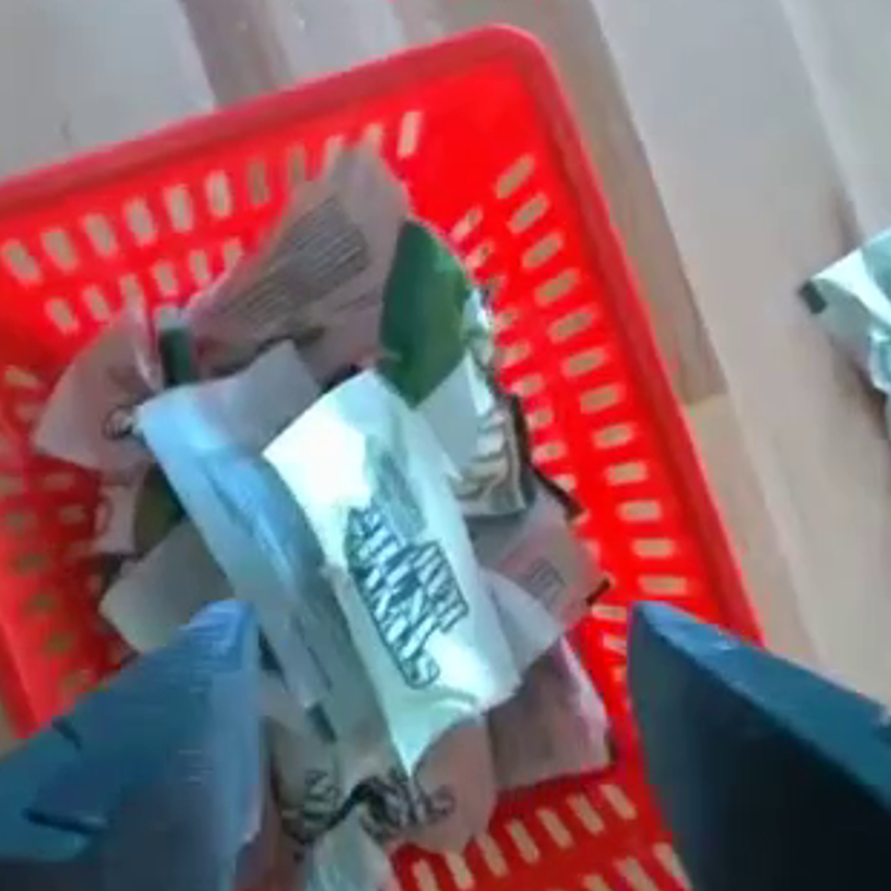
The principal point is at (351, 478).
Where would the white packet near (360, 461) be in the camera's coordinate system (x right, y down, z forward)? Give x, y, z in cm.
=> (0.0, -0.3, 15.0)
